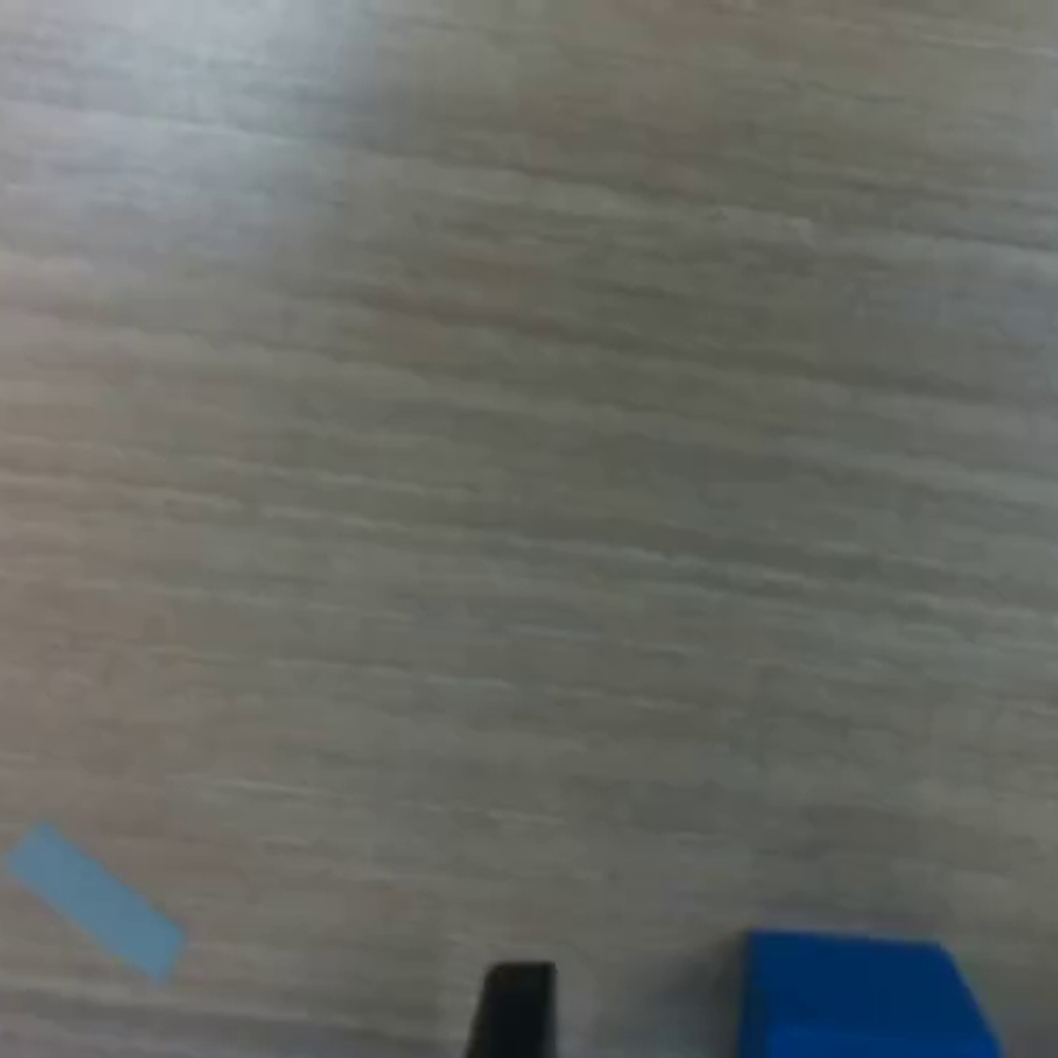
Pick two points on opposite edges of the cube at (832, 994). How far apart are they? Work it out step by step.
Actual span ~ 2.7 cm
Edge pixels: (741, 994), (970, 994)
Apparent span = 970 - 741 = 229 px
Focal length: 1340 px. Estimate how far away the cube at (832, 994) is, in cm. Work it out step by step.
Depth = focal length * actual span / apparent span = 1340 * 2.7 / 229 = 15.8 cm
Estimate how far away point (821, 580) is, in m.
0.16
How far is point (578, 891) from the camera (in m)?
0.17
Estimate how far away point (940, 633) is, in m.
0.17
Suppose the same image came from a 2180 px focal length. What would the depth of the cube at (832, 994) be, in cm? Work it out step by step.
Depth = focal length * actual span / apparent span = 2180 * 2.7 / 229 = 25.7 cm
